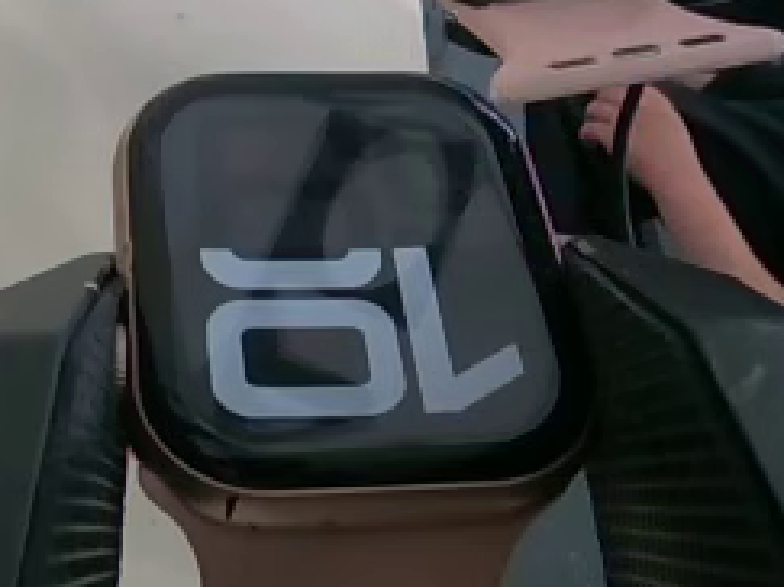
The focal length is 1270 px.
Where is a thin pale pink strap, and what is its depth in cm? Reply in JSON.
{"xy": [569, 43], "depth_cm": 12.3}
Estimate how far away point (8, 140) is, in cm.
21.8
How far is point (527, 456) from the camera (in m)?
0.090
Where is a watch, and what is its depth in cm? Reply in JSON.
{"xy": [356, 375], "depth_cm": 9.3}
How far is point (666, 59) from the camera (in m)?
0.121
